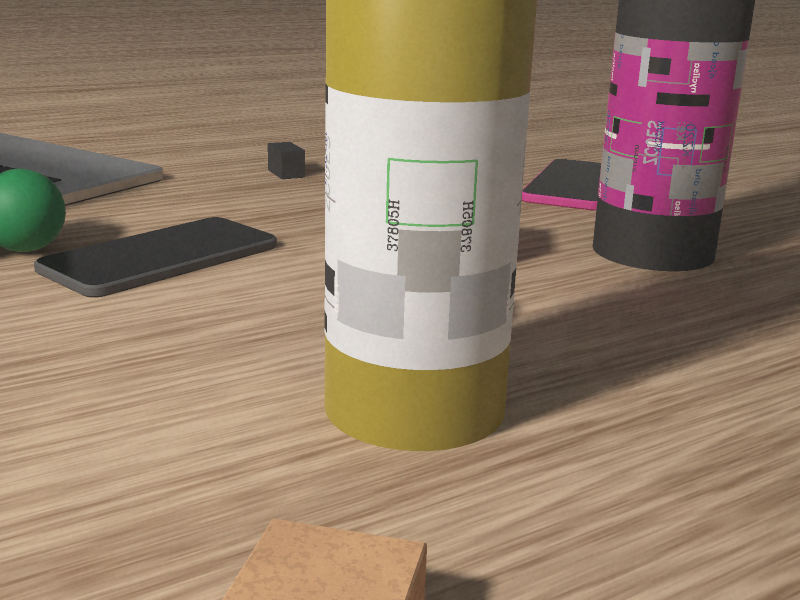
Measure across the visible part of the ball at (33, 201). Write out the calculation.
Actual size ≈ 5.3 cm
Edges: (33, 171), (33, 250)
Size in pixels = 250 - 171 = 79 px
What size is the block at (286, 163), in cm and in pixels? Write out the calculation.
Actual size ≈ 3.5 cm
Edges: (286, 142), (286, 178)
Size in pixels = 178 - 142 = 36 px
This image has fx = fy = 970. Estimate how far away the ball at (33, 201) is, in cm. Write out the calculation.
Depth = focal length · actual size / size in pixels = 970 · 5.3 / 79 = 65.1 cm
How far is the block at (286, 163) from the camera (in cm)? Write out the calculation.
Depth = focal length · actual size / size in pixels = 970 · 3.5 / 36 = 94.3 cm
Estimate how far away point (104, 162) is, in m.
0.87
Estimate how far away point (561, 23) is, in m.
2.45
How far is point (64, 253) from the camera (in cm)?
64.7
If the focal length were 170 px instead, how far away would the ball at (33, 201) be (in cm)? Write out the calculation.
Depth = focal length · actual size / size in pixels = 170 · 5.3 / 79 = 11.4 cm
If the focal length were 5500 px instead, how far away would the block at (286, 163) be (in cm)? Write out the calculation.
Depth = focal length · actual size / size in pixels = 5500 · 3.5 / 36 = 534.7 cm
